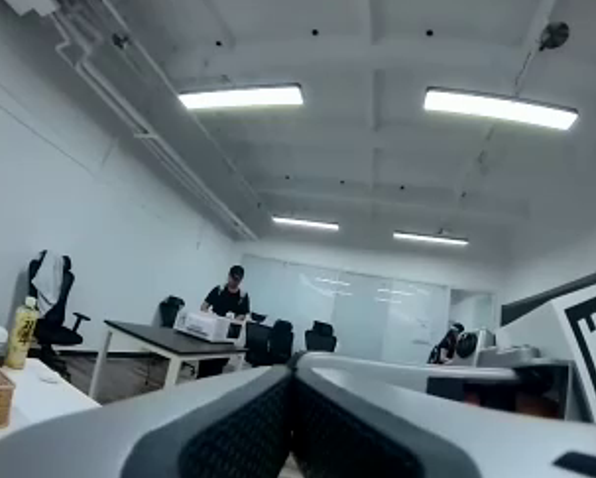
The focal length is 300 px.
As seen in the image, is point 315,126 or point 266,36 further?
point 315,126

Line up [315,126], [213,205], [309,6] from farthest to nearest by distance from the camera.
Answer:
[213,205]
[315,126]
[309,6]

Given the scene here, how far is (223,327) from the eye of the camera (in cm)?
285.2

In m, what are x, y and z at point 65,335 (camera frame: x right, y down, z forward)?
(-2.163, 0.921, 2.289)

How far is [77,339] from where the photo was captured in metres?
2.353

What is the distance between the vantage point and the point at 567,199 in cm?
364.1

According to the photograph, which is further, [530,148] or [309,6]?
[530,148]

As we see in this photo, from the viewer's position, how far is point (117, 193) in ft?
11.052

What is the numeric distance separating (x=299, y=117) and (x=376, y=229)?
3.044 metres

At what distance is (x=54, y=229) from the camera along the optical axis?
259.8cm

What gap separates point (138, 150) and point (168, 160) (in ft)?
1.474

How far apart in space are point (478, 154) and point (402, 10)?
7.994 ft

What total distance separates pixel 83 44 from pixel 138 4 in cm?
75.9

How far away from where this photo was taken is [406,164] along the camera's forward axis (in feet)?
14.447

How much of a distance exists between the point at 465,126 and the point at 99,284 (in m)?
4.972

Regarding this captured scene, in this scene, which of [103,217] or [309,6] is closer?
[309,6]

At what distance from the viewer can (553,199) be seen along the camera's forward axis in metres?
4.013

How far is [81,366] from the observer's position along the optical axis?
8.979 ft

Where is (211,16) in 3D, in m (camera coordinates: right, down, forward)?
(-0.844, -2.185, 2.426)

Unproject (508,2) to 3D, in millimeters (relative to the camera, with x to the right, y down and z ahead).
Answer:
(1725, -1902, 1714)

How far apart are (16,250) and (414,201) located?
5654mm

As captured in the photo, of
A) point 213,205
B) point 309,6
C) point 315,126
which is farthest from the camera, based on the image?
point 213,205

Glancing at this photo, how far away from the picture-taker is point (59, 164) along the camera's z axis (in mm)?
2547
